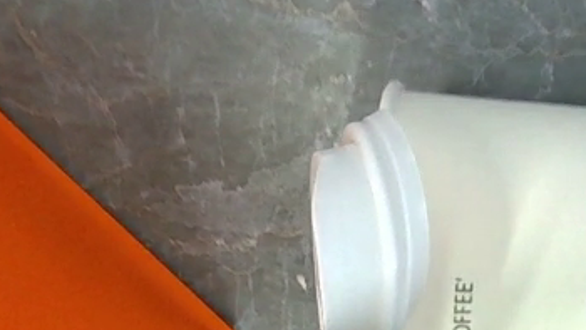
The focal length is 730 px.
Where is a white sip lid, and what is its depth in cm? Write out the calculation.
Location: (367, 193)
Opposite edges: (317, 288), (421, 288)
Apparent size = 421 − 317 = 104 px
Physical size ≈ 2.1 cm
Depth = focal length × physical size ÷ apparent size = 730 × 2.1 ÷ 104 = 14.7 cm
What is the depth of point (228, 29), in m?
0.256
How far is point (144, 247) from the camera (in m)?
0.287
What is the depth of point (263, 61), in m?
0.255
